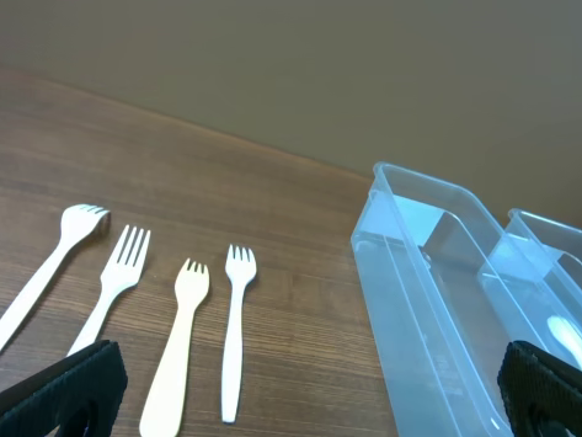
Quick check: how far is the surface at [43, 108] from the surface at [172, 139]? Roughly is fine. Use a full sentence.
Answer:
Going straight from the surface at [43, 108] to the surface at [172, 139] covers 15 cm.
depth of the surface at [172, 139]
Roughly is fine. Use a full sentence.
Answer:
The surface at [172, 139] sits 54 cm from the camera.
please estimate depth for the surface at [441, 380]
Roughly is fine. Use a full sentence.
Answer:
The surface at [441, 380] appears at a camera distance of 24 cm.
